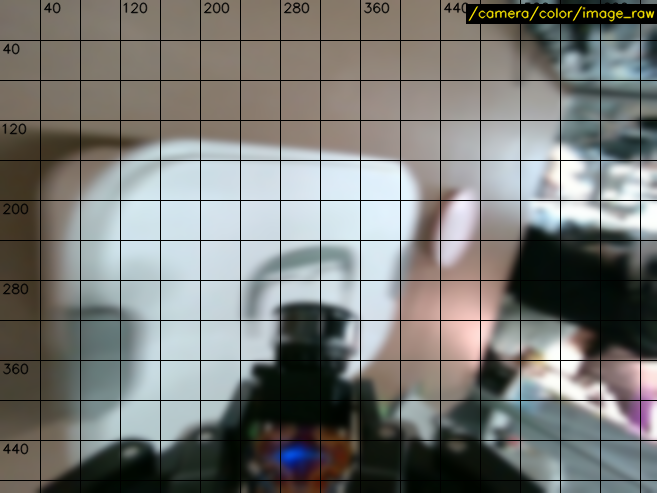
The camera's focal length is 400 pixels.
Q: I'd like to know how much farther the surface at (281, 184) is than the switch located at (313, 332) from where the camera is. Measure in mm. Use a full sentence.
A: The distance from the camera to the surface at (281, 184) minus the distance to the switch located at (313, 332) comes out to 126 mm.
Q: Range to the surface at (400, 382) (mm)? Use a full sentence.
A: The photo places the surface at (400, 382) at a depth of 1011 mm.
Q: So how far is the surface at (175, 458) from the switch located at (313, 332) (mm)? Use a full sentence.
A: The Euclidean distance from the surface at (175, 458) to the switch located at (313, 332) measures 59 mm.
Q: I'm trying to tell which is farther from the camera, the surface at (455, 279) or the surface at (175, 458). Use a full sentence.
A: In terms of distance to the camera, between the surface at (455, 279) and the surface at (175, 458) the larger belongs to the surface at (455, 279).
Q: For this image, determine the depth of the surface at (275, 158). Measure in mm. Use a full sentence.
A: The distance between the lens and the surface at (275, 158) is 262 mm.
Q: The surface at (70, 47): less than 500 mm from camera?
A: yes
